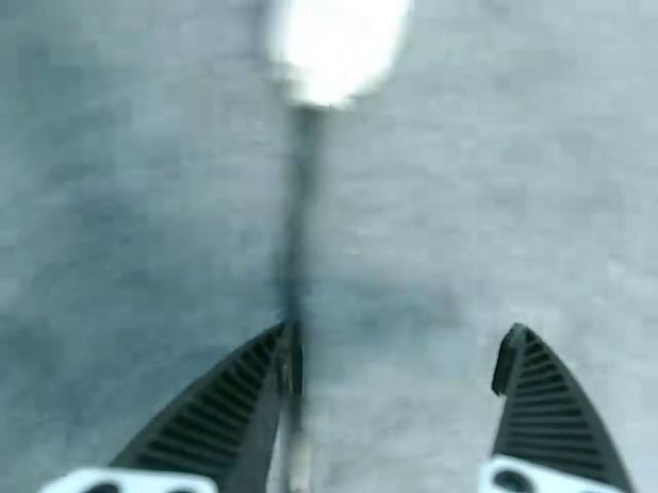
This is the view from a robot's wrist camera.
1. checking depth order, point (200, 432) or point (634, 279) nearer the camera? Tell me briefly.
Point (200, 432) is closer to the camera.
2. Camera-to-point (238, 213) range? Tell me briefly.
The depth is 13.5cm.
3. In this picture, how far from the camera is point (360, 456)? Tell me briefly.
13.2cm from the camera.
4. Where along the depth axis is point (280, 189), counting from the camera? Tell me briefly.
Roughly 13.6cm from the viewpoint.
